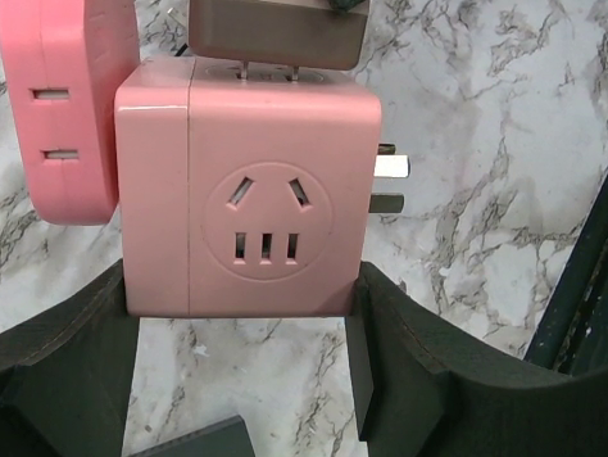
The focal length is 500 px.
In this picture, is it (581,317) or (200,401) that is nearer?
(200,401)

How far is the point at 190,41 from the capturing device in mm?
108

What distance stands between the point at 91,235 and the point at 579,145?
0.36 meters

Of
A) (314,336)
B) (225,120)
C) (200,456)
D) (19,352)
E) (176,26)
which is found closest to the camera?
(19,352)

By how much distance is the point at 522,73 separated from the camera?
39.9 centimetres

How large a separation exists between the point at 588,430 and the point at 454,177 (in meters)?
0.33

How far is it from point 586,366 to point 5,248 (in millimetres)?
379

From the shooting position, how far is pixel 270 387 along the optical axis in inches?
11.82

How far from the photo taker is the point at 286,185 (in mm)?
114

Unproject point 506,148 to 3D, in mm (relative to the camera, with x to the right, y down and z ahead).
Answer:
(149, -59, 378)

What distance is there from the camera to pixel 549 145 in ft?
1.27

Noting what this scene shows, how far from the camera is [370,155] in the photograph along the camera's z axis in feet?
0.38

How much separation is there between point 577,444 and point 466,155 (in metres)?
0.34

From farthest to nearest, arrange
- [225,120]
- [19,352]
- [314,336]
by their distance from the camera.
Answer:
[314,336]
[225,120]
[19,352]

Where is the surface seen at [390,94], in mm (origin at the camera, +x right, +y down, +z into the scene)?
(63, -98, 368)

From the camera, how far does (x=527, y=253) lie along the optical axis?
361 mm

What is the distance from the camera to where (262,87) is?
0.11 m

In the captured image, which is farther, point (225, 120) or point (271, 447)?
point (271, 447)

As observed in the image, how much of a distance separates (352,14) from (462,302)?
266 millimetres

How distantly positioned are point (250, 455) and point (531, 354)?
198 millimetres

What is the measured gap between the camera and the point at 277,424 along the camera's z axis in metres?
0.30

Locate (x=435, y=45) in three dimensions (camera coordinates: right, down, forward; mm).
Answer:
(101, -141, 388)

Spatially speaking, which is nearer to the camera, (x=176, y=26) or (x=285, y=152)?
(x=285, y=152)
